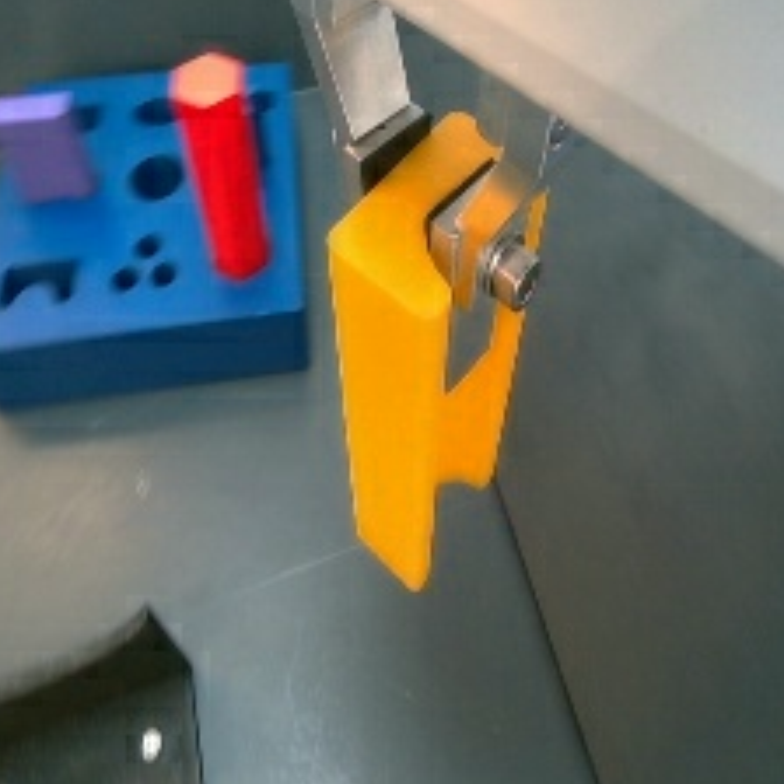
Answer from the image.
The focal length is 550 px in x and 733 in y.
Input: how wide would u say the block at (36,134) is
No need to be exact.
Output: 6 centimetres
